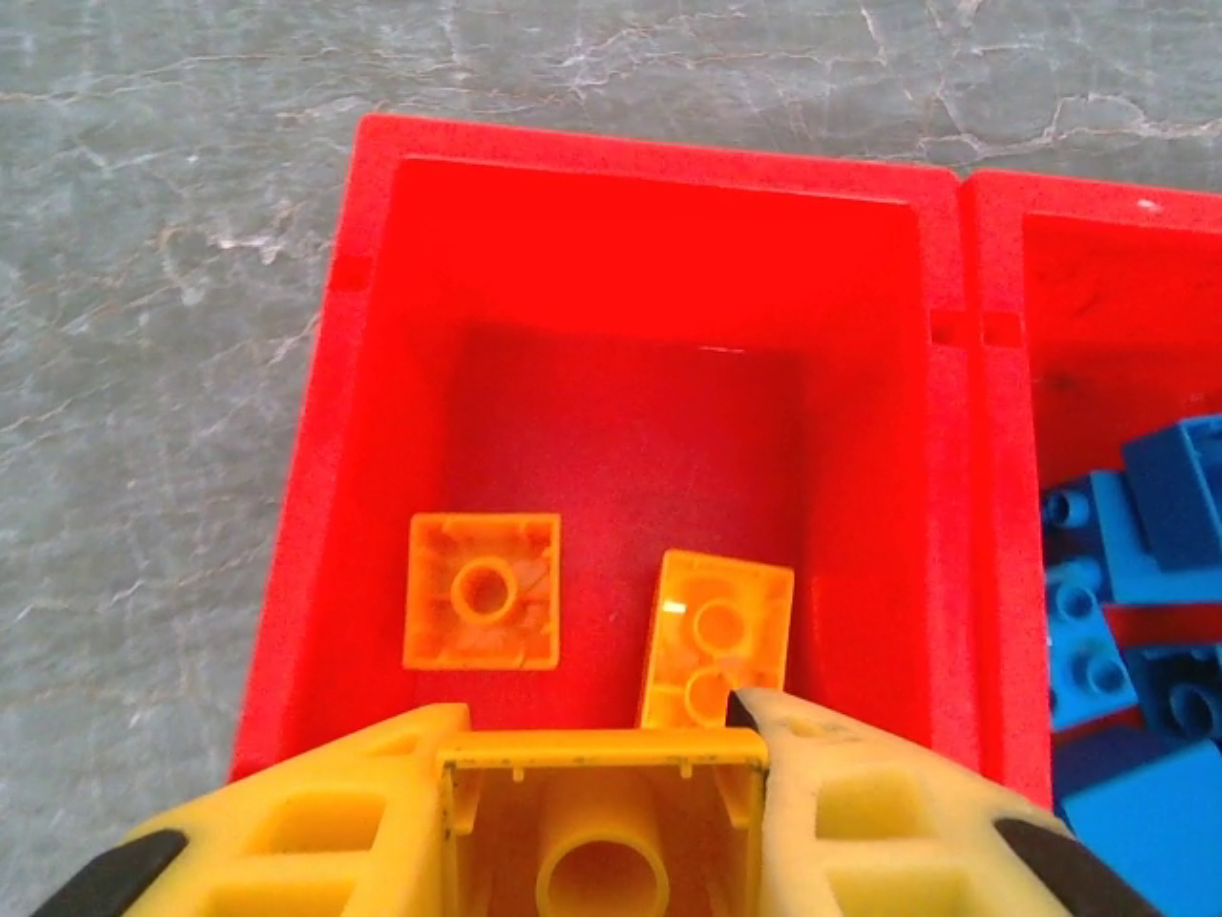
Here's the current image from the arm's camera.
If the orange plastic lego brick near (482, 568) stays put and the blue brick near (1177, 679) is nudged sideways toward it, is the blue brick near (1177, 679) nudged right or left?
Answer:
left
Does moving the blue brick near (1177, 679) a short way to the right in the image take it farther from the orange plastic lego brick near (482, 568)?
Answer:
yes
